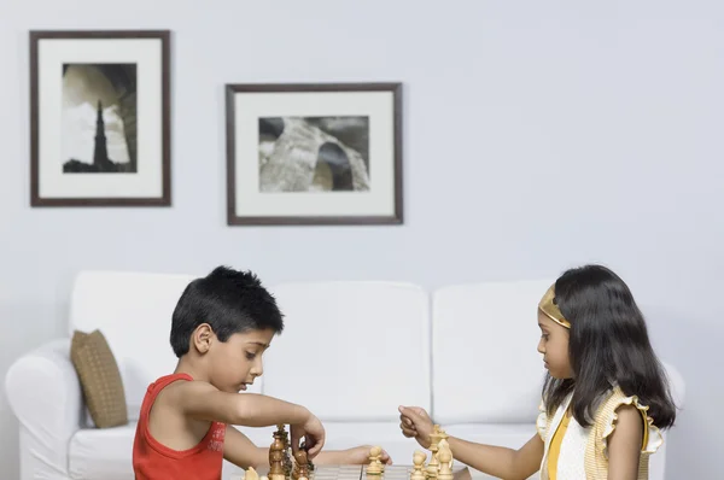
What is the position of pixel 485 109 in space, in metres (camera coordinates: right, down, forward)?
(0.53, -0.56, 4.79)

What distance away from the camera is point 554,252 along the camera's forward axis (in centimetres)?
479

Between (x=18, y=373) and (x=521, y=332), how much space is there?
1.92 m

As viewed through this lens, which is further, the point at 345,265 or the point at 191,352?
the point at 345,265

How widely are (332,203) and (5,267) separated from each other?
145 cm

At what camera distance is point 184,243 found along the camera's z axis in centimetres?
484

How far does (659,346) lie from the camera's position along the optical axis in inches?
188

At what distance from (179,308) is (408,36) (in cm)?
273

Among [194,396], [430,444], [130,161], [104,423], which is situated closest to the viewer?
[194,396]

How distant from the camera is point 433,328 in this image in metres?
4.54

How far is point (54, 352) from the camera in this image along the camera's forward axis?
4.14 metres

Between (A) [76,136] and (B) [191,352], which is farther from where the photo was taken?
(A) [76,136]

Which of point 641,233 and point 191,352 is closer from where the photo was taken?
point 191,352

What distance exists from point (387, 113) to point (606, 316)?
101 inches

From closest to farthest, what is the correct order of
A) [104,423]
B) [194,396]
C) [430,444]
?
[194,396] → [430,444] → [104,423]

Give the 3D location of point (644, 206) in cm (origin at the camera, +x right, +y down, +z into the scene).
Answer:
(121, -14, 478)

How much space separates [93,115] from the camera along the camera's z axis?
15.8 ft

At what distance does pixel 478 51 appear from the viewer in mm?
4785

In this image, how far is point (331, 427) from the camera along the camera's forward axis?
13.7 ft

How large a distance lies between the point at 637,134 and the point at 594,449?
2.71 metres

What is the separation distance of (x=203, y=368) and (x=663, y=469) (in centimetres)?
217

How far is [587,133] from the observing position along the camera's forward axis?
4781mm

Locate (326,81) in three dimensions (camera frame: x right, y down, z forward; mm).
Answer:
(-153, -684, 4801)
